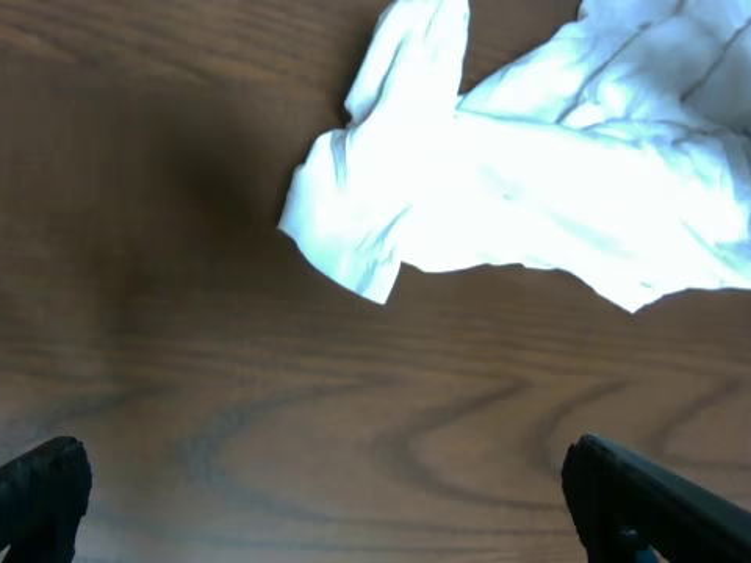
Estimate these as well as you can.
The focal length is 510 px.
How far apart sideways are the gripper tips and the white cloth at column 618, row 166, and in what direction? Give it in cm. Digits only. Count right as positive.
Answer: 21.4
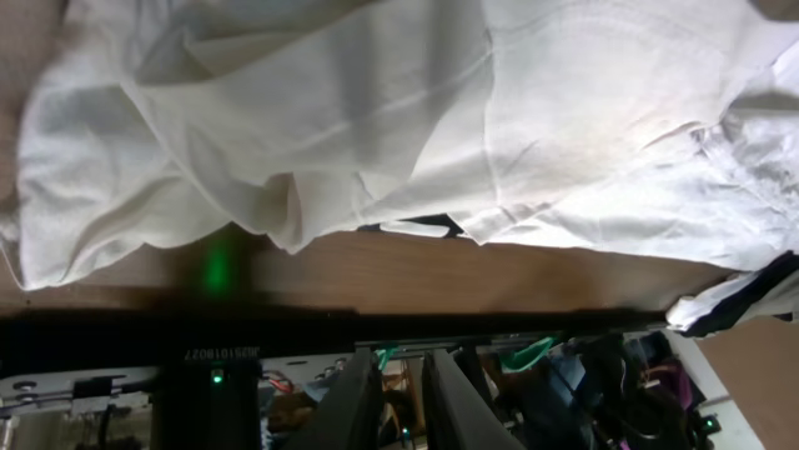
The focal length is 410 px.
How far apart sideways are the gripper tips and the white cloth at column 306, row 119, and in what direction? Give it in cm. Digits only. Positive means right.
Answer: -2.0
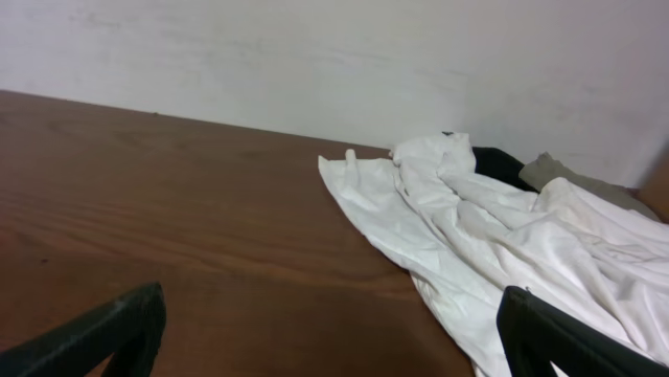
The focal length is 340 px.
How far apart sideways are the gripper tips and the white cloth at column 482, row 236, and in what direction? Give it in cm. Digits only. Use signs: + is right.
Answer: 14.9
